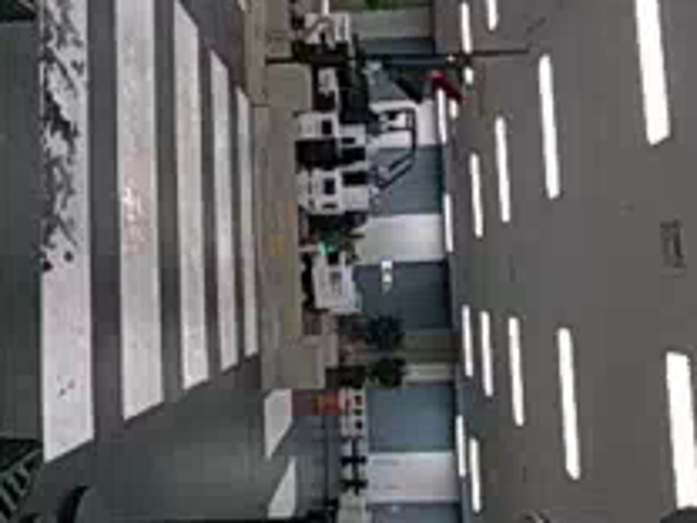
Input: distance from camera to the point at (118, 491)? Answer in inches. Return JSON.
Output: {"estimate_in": 117.5}
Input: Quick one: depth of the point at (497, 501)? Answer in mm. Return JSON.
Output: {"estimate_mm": 10221}
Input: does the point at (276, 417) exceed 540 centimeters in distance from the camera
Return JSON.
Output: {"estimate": true}
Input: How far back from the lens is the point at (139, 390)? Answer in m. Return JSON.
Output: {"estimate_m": 3.277}
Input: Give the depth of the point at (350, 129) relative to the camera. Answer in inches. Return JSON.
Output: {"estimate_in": 397.0}
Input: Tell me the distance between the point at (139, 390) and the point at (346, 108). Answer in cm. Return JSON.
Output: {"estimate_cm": 740.9}
